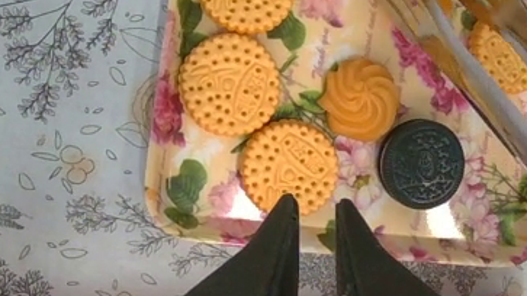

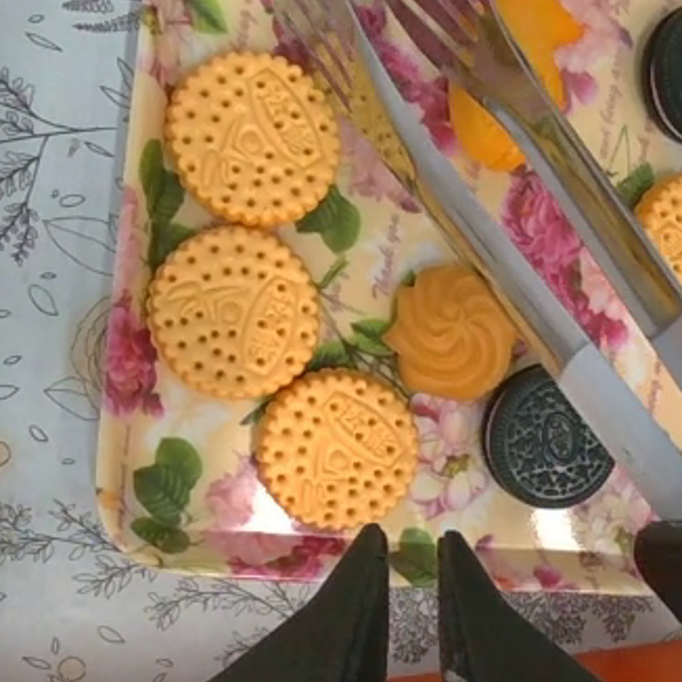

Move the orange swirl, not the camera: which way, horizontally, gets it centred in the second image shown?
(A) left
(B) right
(A) left
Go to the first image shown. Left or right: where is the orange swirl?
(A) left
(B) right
(B) right
